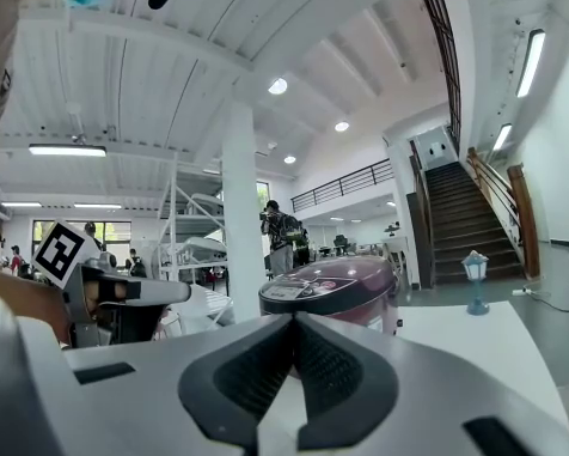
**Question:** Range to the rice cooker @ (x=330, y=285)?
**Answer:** 29 cm, roughly.

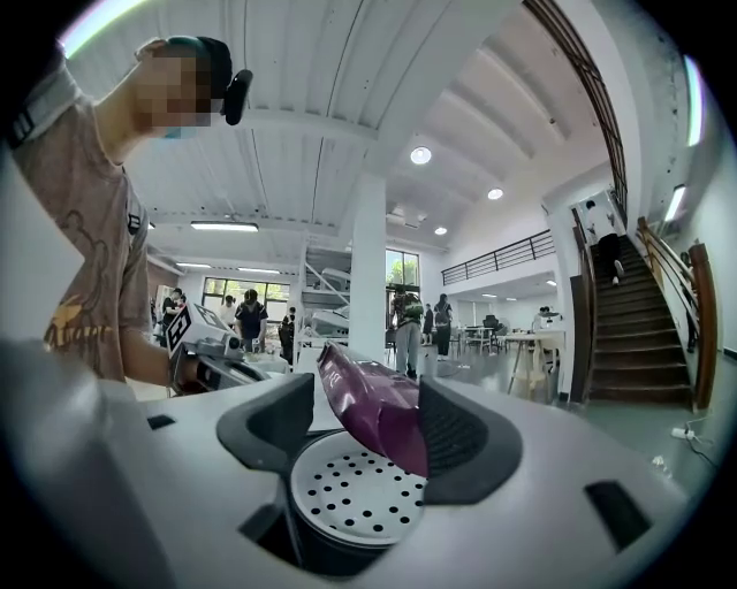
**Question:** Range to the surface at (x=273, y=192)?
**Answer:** 212 cm, roughly.

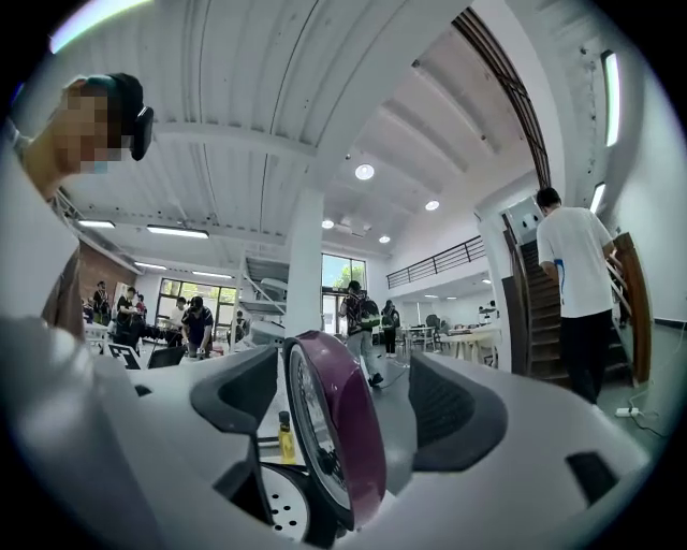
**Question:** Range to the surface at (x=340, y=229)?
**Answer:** 708 cm, roughly.

